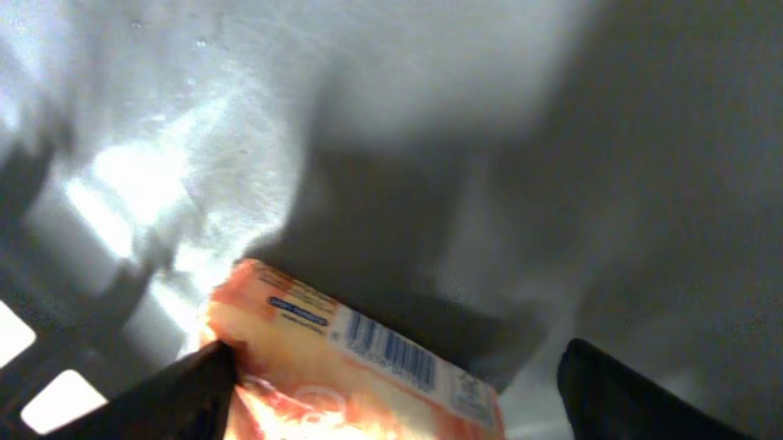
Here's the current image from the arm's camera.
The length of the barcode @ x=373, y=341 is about two centimetres.
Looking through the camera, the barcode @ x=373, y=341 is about nine centimetres away.
